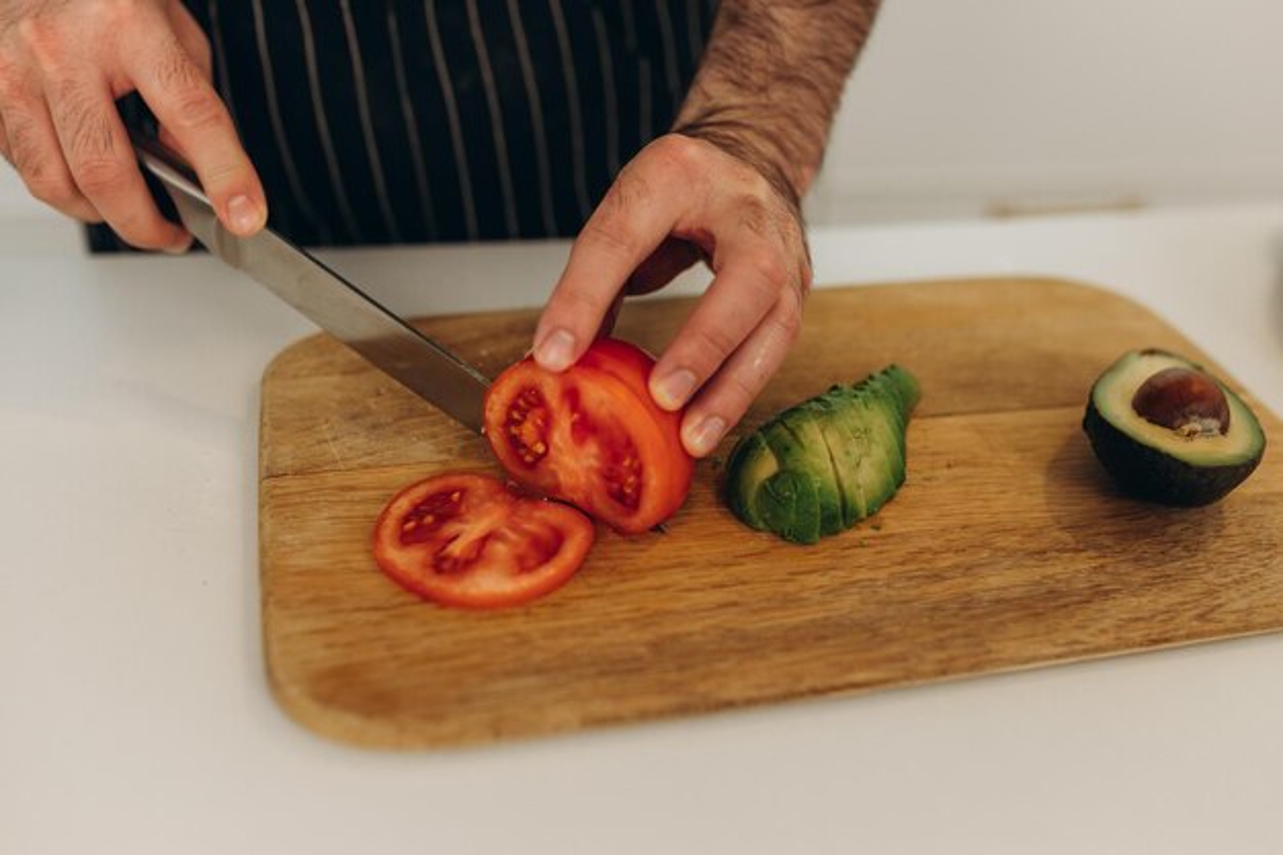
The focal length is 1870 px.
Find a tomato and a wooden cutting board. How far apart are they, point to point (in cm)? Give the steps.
Tomato: pixel (478, 542), depth ≈ 65.7 cm
Wooden cutting board: pixel (728, 583), depth ≈ 65.7 cm
Difference across the image ≈ 8.9 cm
Depth difference = 65.7 - 65.7 = 0.0 cm
Straight-line distance = sqrt(difference across the image^2 + depth difference^2) = sqrt(8.9^2 + 0.0^2) = 8.9 cm
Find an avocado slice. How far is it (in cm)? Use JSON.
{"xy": [824, 460], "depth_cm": 67.4}
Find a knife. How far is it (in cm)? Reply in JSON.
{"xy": [322, 298], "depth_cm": 69.8}
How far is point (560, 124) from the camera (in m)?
0.885
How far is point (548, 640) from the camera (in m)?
0.627
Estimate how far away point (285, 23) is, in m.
0.829
